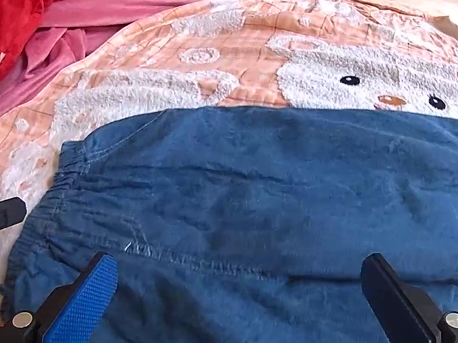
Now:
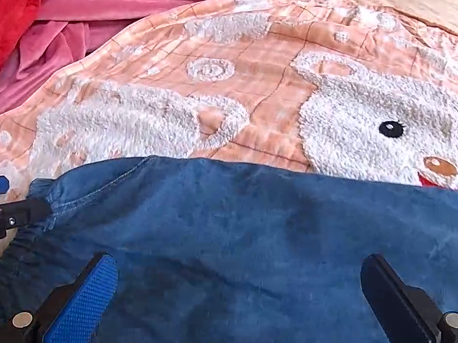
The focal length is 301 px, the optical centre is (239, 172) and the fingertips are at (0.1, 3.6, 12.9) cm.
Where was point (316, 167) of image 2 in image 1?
[294, 105]
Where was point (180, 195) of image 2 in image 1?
[197, 128]
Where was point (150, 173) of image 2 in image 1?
[170, 117]
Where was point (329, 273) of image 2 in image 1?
[315, 168]
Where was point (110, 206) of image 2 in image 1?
[141, 144]
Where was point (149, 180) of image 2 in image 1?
[170, 122]
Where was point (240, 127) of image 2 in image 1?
[232, 87]
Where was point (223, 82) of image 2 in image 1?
[212, 63]
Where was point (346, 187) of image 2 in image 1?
[319, 112]
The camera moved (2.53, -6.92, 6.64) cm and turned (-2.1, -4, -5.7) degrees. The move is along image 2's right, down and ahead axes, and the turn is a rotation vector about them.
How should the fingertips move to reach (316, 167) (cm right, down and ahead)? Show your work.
In image 1: (294, 105)
Lens distortion: small
Without the rotation = (294, 105) rotated by (2.1, 4, 5.7) degrees = (324, 99)
Shift in y = 99 − 167 = -68 px
Pixels from centre = 99 − 172 = -73 px
Depth = (focal length × move down − pixels from centre × move ahead) / shift = (301 × (-6.92) − (-73) × 6.64) / (-68) = (-2082.92 − (-484.72)) / (-68) = -1598.2 / (-68) = 23.5 cm
Right of the camera = (x − centre x) × depth / focal length = (316 − 239) × 23.5 / 301 = 6.0 cm
Down from the camera = (y − centre y) × depth / focal length = (167 − 172) × 23.5 / 301 = -0.4 cm
Offset = (right, down, depth) − fingertips = (6.0, -0.4, 23.5) − (0.1, 3.6, 12.9) = (5.9, -4.0, 10.6) cm
Would the fingertips close on that exact spot? no
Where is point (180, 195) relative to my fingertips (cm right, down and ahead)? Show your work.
In image 1: (197, 128)
Lens distortion: small
Without the rotation = (197, 128) rotated by (2.1, 4, 5.7) degrees = (223, 114)
Shift in y = 114 − 195 = -81 px
Pixels from centre = 114 − 172 = -58 px
Depth = (focal length × move down − pixels from centre × move ahead) / shift = (301 × (-6.92) − (-58) × 6.64) / (-81) = (-2082.92 − (-385.12)) / (-81) = -1697.8 / (-81) = 21.0 cm
Right of the camera = (x − centre x) × depth / focal length = (180 − 239) × 21.0 / 301 = -4.1 cm
Down from the camera = (y − centre y) × depth / focal length = (195 − 172) × 21.0 / 301 = 1.6 cm
Offset = (right, down, depth) − fingertips = (-4.1, 1.6, 21.0) − (0.1, 3.6, 12.9) = (-4.2, -2.0, 8.1) cm
Would the fingertips close on that exact spot? no
